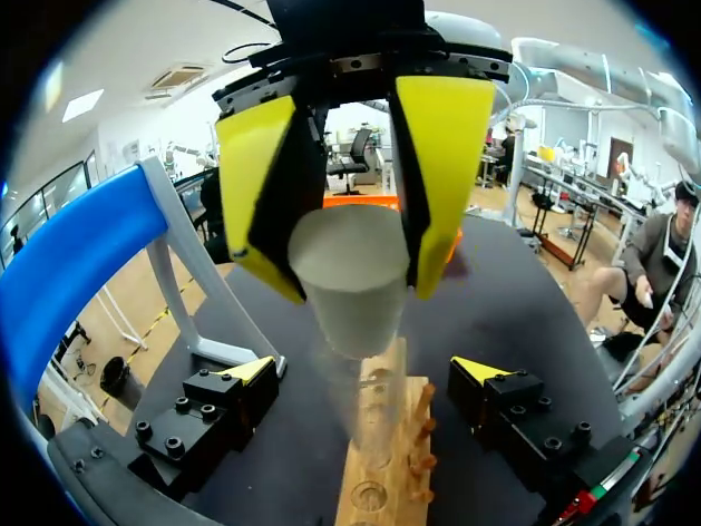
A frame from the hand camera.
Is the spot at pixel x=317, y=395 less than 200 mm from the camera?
no
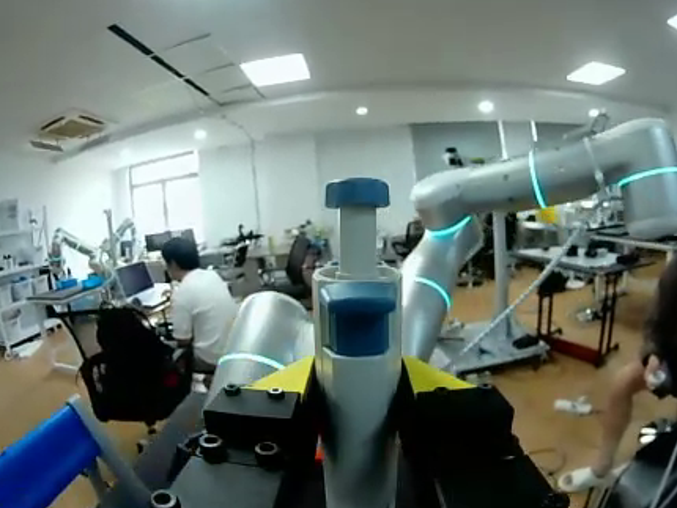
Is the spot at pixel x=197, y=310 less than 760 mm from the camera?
no
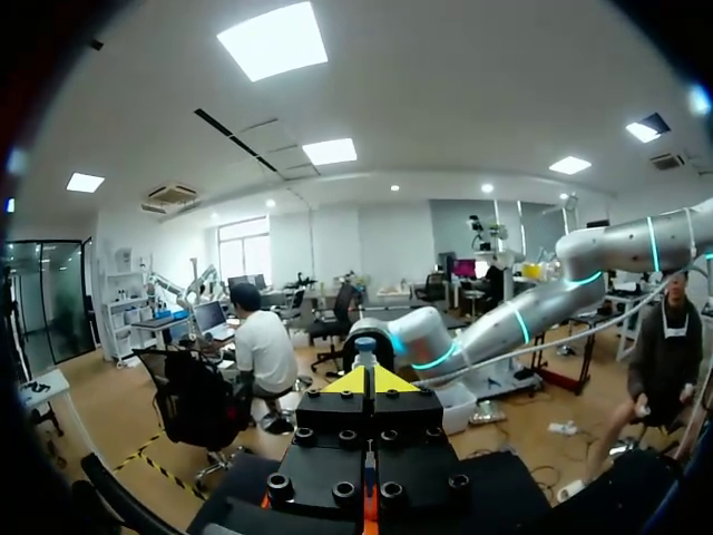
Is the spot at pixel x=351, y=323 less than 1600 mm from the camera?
no
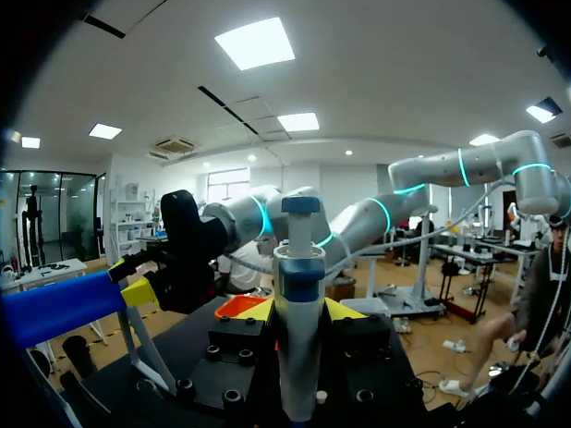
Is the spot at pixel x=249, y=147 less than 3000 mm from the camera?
no
